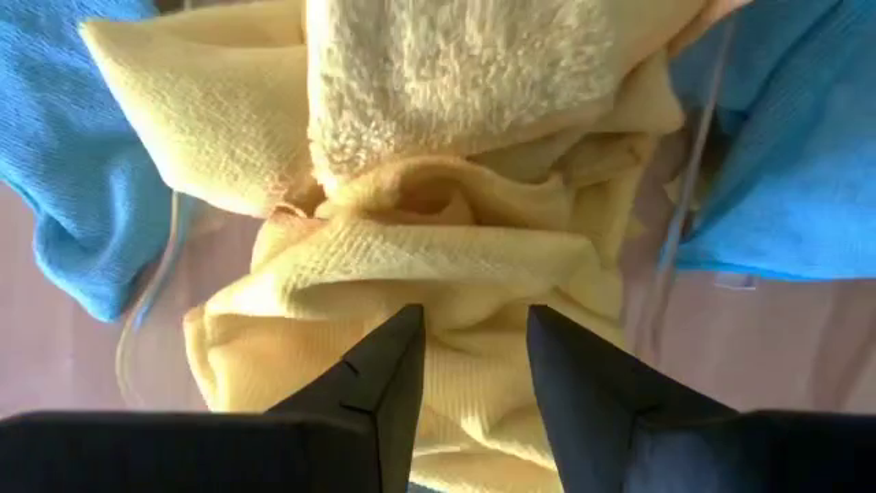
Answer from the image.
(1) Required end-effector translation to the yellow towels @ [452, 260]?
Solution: left: 0.7 cm, up: 1.3 cm, forward: 1.2 cm
